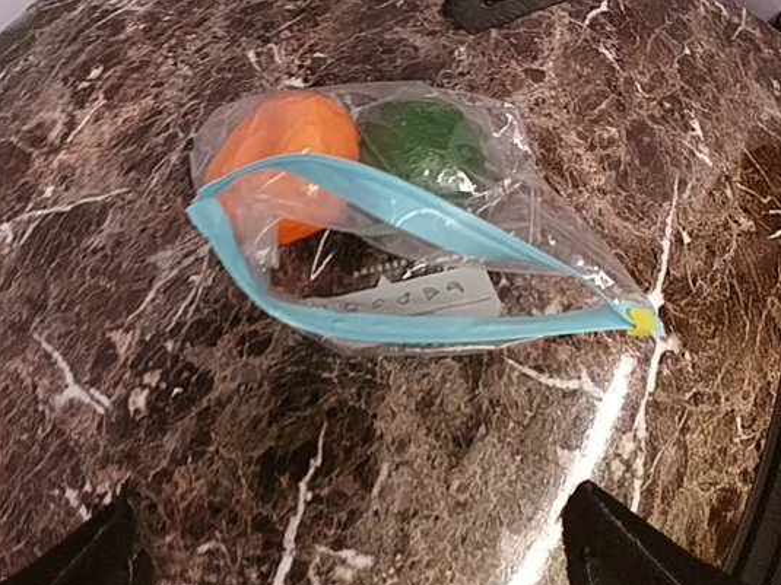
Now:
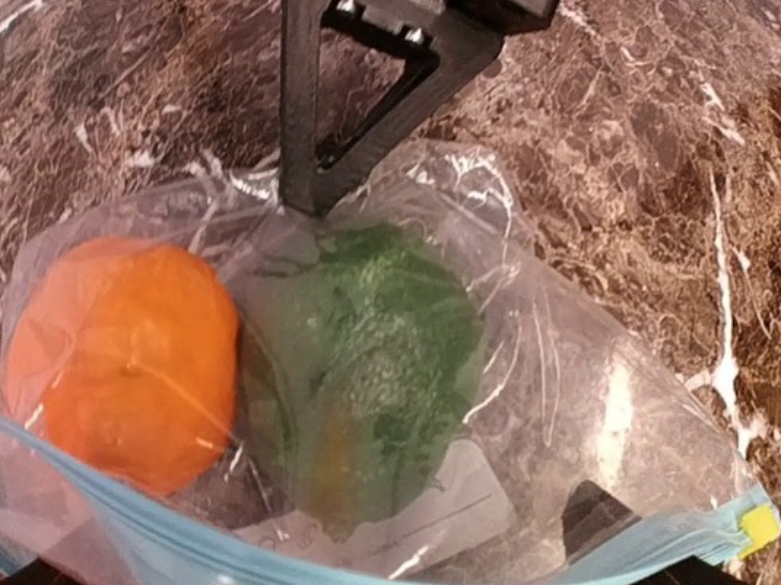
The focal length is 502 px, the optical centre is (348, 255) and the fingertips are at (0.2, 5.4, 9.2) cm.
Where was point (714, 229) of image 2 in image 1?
[668, 212]
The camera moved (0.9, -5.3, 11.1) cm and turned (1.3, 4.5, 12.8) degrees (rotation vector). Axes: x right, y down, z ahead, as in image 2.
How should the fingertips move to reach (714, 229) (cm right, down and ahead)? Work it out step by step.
Match in image 1: (668, 212)
Lens distortion: too large to triangulate
Estimated depth ~ 18.4 cm
Right of the camera ~ 16.5 cm
Down from the camera ~ -1.2 cm
Offset = (right, down, depth) - fingertips = (16.5, -1.2, 18.4) - (0.2, 5.4, 9.2) = (16.3, -6.6, 9.2) cm
Between the fingers? no
